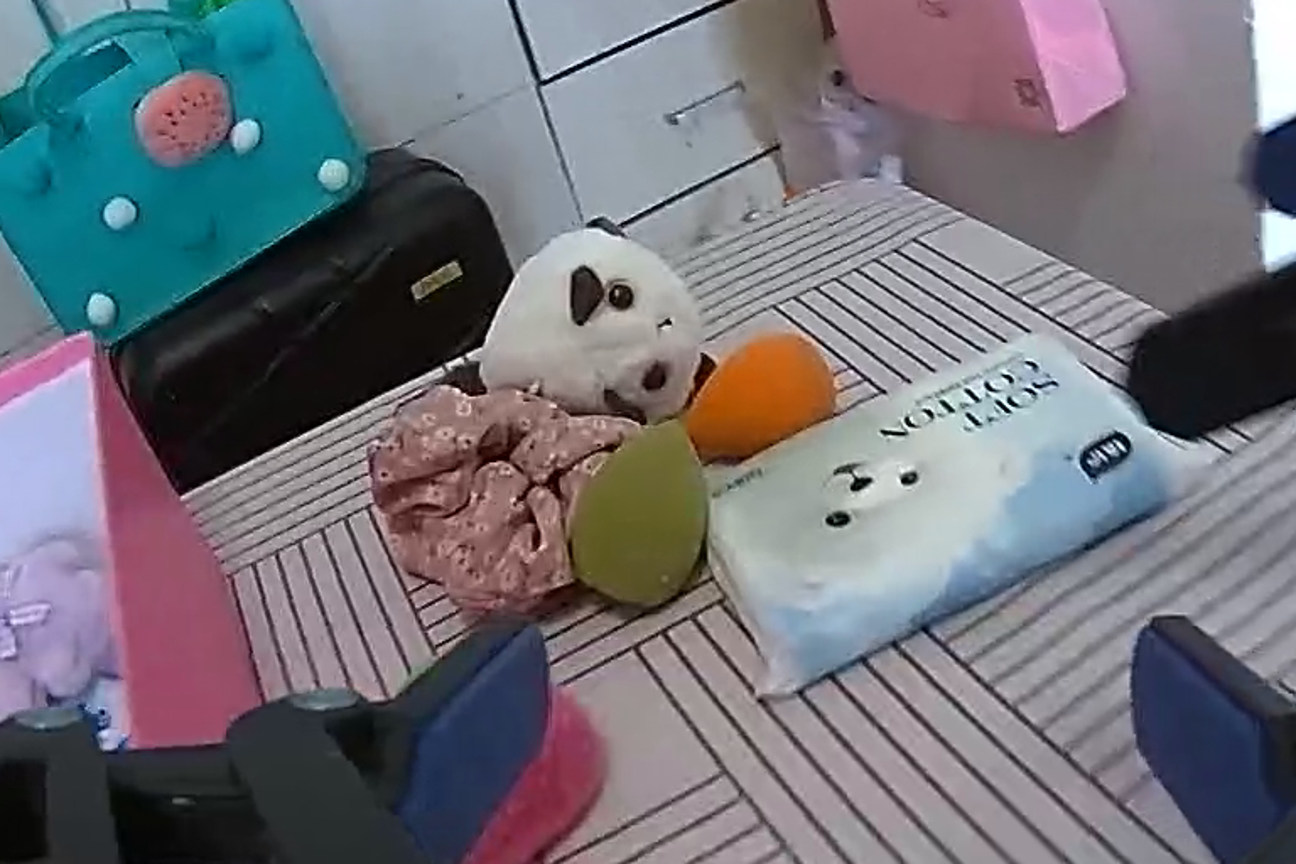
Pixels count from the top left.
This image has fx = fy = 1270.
| real distance the green sponge seen at (640, 520) to the orange sponge seen at (763, 394) | 0.070m. |
| the floral scrunchie depth from viewpoint | 0.409m. |
| the white panda plush/the tissue pack closer to camera | The tissue pack. |
| deeper object, the green sponge seen at (640, 520) vs the striped table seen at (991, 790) | The green sponge. |
| the green sponge seen at (640, 520) physical width | 0.040m. |
